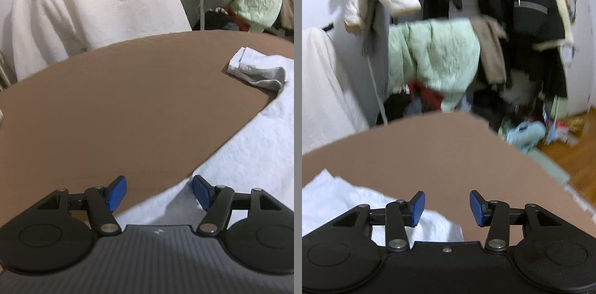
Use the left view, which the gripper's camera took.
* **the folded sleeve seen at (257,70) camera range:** 11 in
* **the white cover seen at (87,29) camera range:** 21 in
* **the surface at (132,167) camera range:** 8 in
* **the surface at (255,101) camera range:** 10 in
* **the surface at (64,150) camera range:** 9 in
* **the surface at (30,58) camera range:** 24 in
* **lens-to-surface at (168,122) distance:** 10 in
